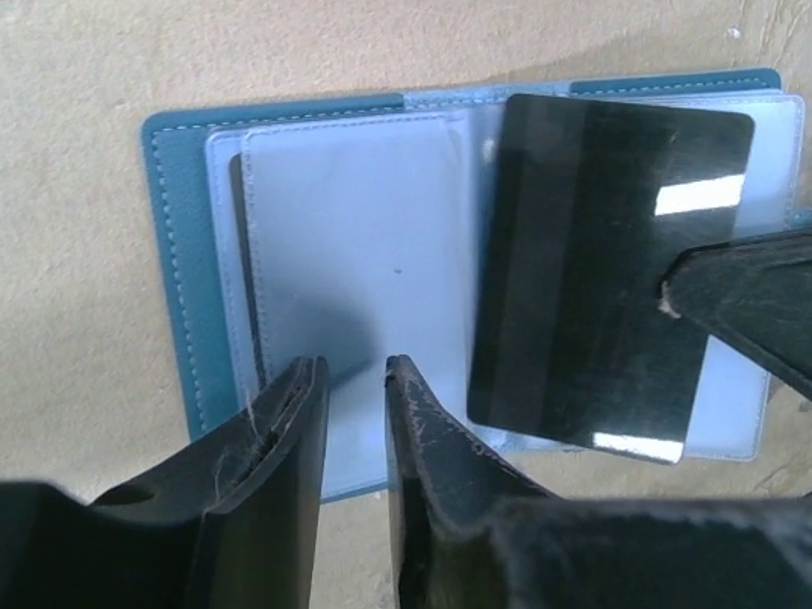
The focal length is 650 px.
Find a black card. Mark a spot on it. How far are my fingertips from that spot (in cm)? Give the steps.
Where the fingertips would meet: pixel (354, 371), depth ~ 14.8 cm
Black card: pixel (621, 171), depth ~ 14.9 cm
Ahead = object depth - fingertip depth = 14.9 - 14.8 = 0.1 cm
Right of the fingertips ~ 6.1 cm
Down from the fingertips ~ -4.5 cm
Straight-line distance = sqrt(ahead**2 + right**2 + down**2) = sqrt(0.1**2 + 6.1**2 + (-4.5)**2) = 7.6 cm
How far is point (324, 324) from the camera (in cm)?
15.3
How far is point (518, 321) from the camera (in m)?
0.162
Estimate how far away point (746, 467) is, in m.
0.231
